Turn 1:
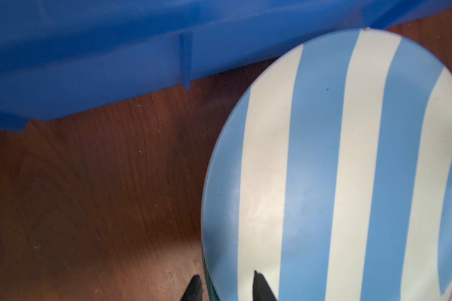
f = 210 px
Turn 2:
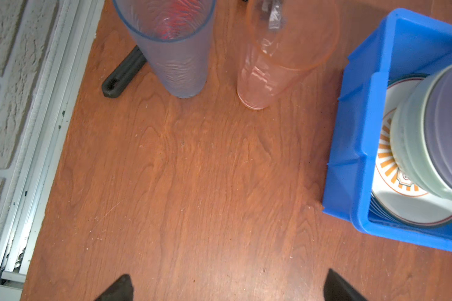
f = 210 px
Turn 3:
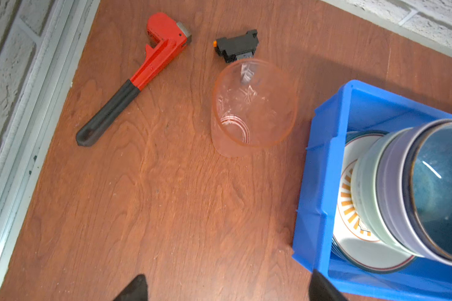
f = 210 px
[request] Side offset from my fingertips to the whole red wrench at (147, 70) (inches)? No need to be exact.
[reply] 5 left
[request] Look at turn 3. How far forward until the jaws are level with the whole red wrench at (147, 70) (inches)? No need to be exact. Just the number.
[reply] 11
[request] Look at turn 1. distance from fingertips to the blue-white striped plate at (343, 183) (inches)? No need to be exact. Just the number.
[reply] 4
